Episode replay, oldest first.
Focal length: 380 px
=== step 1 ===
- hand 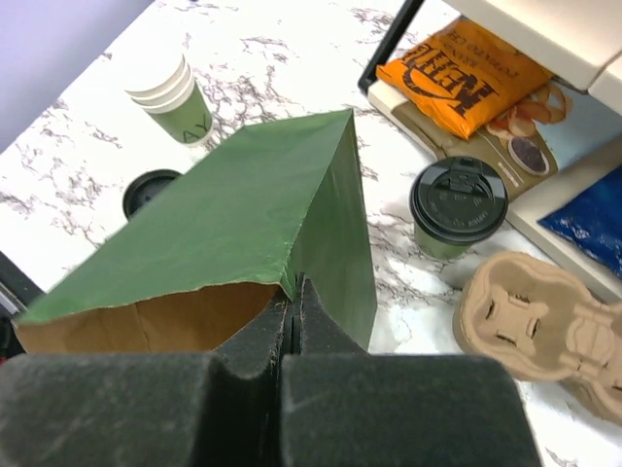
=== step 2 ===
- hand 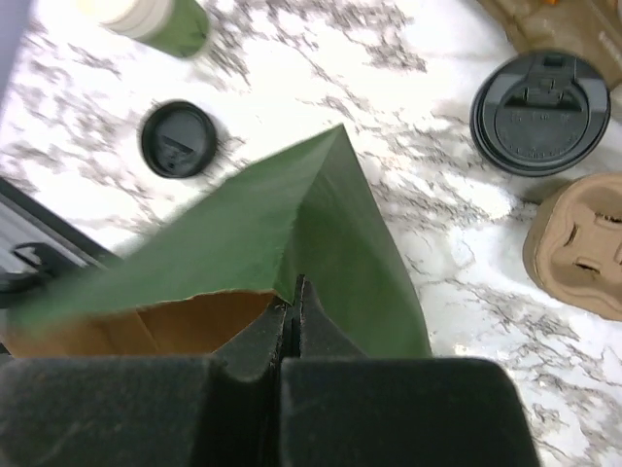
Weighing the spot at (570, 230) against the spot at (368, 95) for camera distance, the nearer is the spot at (570, 230).
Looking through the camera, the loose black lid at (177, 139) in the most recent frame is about 45.9 cm away.
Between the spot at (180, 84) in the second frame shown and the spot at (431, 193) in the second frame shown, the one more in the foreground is the spot at (431, 193) in the second frame shown.
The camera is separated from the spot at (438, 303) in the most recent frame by 40.8 cm.
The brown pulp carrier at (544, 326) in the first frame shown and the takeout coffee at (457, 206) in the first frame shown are 14.6 cm apart.
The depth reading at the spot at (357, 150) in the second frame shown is 42.2 cm.
